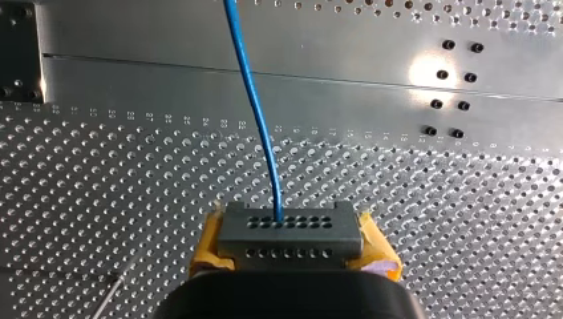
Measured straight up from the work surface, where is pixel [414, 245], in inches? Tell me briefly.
Its height is 0.0 inches.
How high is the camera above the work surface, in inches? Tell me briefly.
It's 17.0 inches up.
